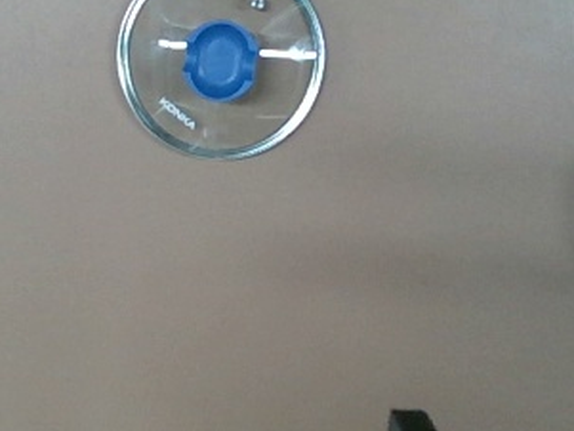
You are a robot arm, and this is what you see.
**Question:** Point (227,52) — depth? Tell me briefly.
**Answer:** About 0.555 meters from the camera.

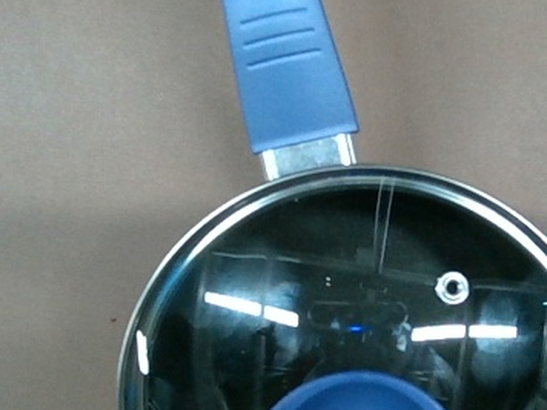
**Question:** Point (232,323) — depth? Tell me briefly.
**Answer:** About 0.208 meters from the camera.

